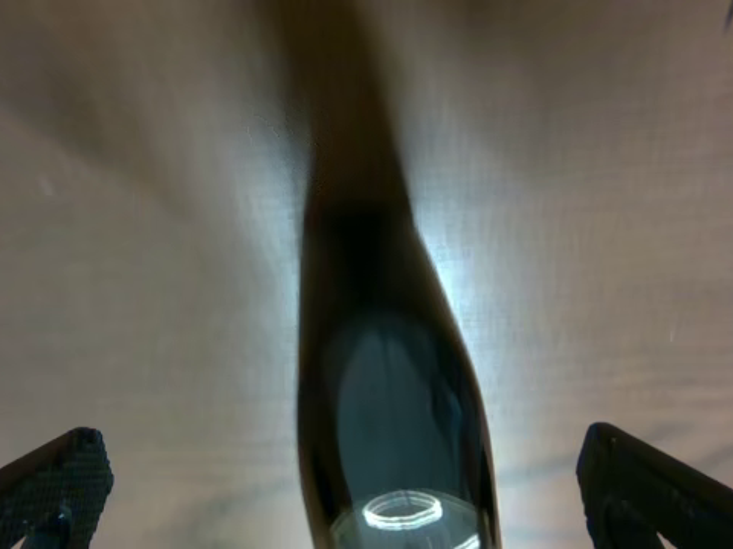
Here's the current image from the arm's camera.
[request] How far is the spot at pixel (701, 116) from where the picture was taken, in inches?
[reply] ~5.0 inches
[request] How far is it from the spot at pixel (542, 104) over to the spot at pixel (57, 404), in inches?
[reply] ~6.8 inches
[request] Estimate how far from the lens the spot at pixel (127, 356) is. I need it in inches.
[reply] ~5.9 inches
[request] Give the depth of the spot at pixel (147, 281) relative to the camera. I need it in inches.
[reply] ~5.4 inches
